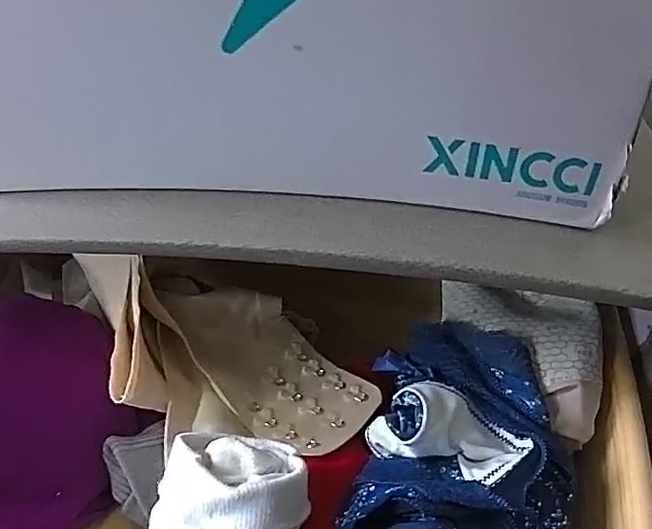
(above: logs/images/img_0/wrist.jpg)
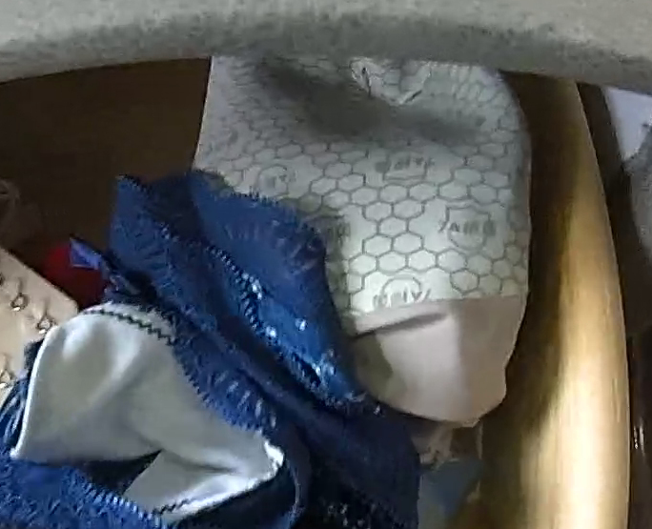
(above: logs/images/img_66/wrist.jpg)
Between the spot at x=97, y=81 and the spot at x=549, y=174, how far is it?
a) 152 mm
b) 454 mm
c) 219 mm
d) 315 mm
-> a
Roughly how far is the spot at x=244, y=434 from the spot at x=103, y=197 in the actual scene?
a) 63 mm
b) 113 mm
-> b
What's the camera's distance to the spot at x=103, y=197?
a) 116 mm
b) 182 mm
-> b
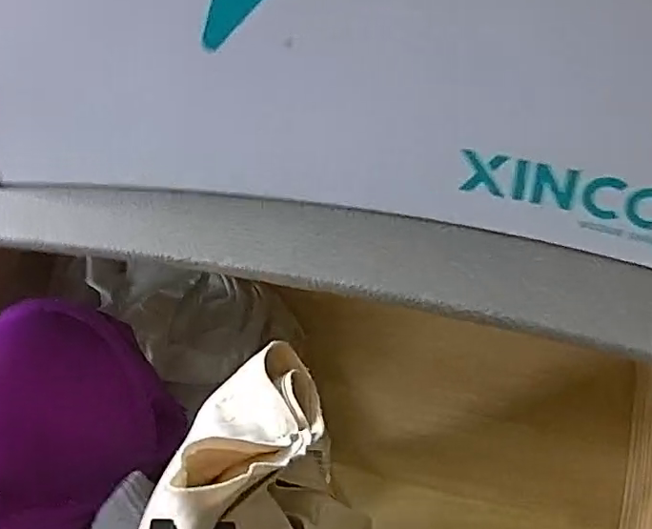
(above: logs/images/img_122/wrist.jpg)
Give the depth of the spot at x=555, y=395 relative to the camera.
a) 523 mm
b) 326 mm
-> b
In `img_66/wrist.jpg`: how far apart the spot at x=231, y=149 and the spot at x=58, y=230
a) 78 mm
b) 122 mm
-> a
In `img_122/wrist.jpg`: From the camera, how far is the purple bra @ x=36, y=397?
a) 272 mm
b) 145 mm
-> a
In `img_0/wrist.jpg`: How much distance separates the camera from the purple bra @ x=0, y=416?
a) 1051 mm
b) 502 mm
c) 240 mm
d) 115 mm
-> c
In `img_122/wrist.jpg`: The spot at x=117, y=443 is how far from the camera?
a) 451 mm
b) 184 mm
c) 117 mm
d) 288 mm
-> d
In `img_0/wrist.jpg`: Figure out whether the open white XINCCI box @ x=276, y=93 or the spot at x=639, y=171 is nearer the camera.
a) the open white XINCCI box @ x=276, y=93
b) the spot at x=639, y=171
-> a
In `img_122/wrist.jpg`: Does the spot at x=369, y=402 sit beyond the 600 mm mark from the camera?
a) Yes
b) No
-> b
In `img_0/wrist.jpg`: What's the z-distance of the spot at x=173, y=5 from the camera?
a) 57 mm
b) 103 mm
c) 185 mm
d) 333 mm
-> c
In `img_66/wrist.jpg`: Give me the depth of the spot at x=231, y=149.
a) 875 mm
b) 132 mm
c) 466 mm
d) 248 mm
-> b
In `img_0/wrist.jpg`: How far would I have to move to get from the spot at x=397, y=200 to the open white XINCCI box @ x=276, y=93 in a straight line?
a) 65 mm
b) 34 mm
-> a
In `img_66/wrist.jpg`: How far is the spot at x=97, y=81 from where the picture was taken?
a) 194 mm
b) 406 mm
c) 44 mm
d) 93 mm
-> a
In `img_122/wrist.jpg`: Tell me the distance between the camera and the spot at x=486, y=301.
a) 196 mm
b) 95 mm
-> a
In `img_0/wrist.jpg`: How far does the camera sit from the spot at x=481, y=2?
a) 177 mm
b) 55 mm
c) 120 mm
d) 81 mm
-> a
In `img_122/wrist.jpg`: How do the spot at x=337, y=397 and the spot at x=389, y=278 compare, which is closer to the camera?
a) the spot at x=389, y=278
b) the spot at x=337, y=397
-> a
